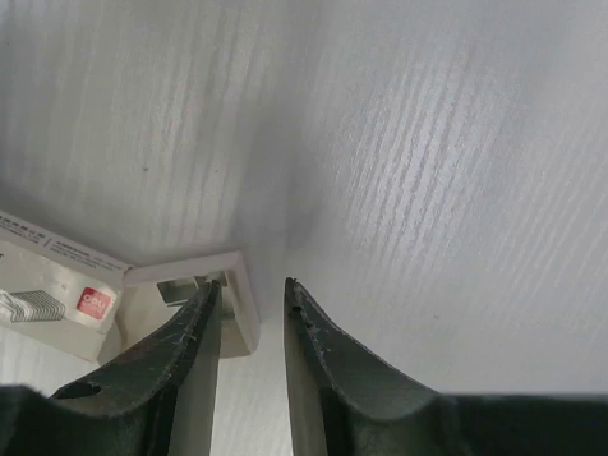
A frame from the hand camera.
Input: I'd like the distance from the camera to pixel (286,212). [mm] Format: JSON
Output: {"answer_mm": 154}
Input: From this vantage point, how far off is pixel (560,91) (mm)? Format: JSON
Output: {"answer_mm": 143}
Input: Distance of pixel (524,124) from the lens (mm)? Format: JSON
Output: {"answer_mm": 146}
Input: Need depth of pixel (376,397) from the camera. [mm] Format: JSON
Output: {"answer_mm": 71}
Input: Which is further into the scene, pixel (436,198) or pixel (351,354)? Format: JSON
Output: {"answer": "pixel (436,198)"}
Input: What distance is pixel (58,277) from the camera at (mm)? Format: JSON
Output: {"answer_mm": 142}
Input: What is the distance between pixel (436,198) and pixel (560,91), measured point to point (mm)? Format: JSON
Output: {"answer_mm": 44}
